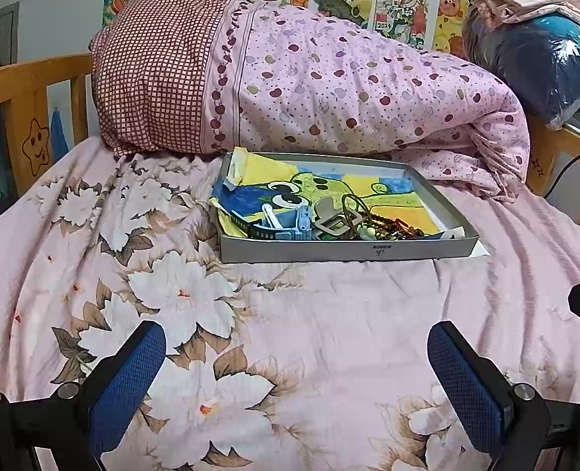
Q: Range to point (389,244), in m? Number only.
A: 0.349
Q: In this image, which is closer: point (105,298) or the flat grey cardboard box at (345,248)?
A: point (105,298)
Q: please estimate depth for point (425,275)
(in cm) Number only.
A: 34.7
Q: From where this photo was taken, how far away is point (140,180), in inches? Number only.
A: 18.3
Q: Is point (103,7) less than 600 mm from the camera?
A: nope
